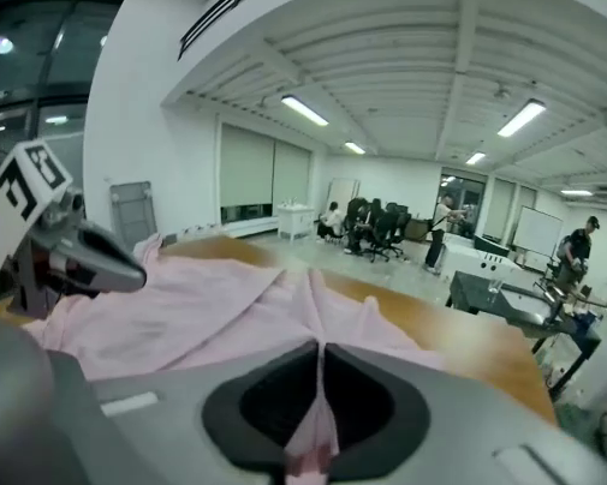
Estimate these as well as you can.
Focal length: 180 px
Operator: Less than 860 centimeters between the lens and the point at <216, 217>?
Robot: Yes.
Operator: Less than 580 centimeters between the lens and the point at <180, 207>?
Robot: Yes.
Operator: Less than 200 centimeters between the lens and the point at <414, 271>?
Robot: No.
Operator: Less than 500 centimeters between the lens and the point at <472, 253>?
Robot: Yes.
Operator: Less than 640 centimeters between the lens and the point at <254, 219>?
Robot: Yes.
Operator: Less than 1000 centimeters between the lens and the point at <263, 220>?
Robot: Yes.
